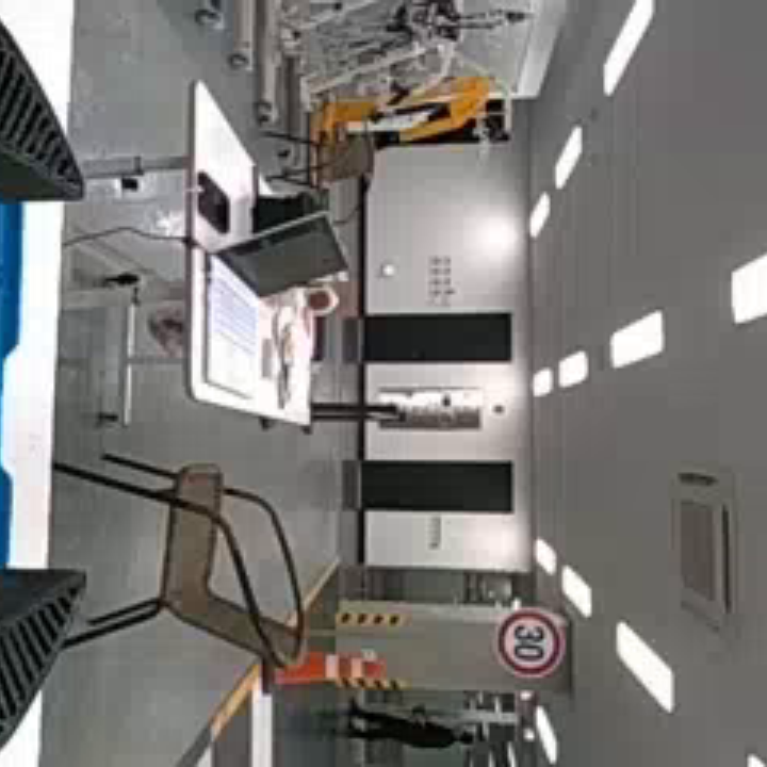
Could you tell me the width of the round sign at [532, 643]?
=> 0.45 metres
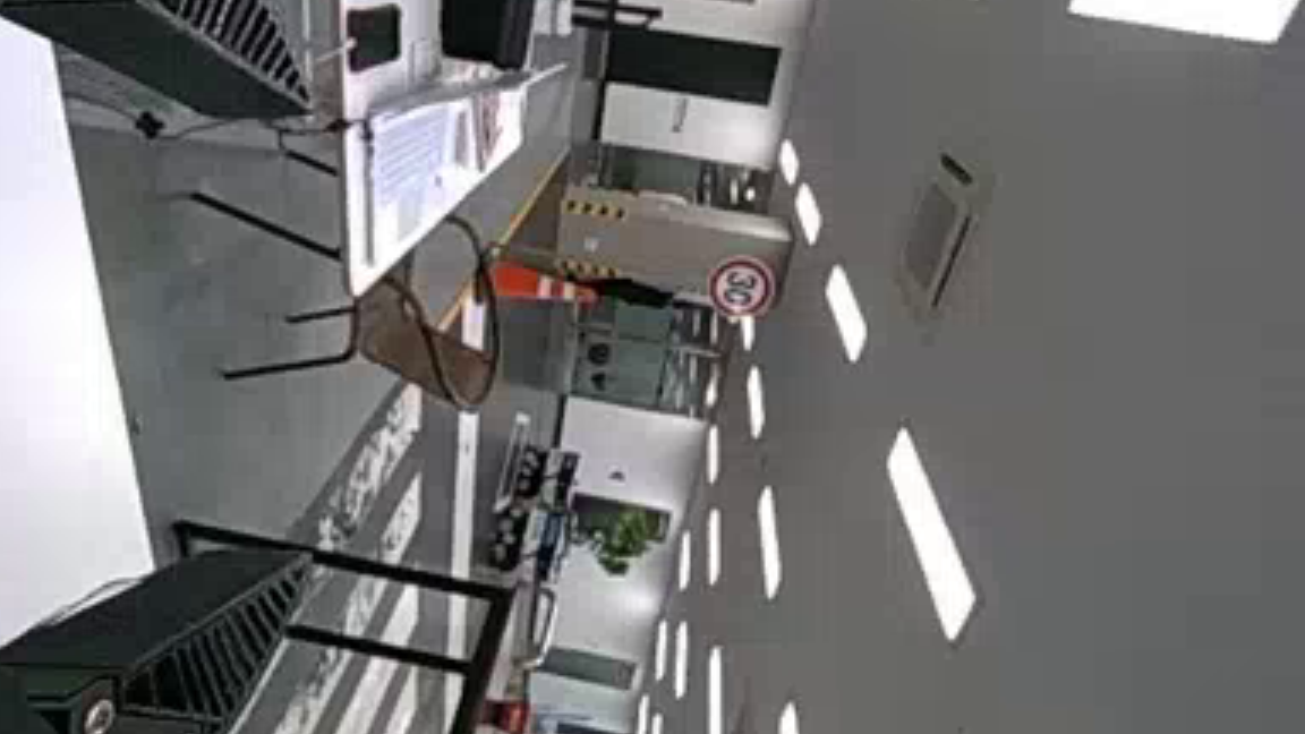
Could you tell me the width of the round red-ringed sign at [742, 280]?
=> 0.41 metres
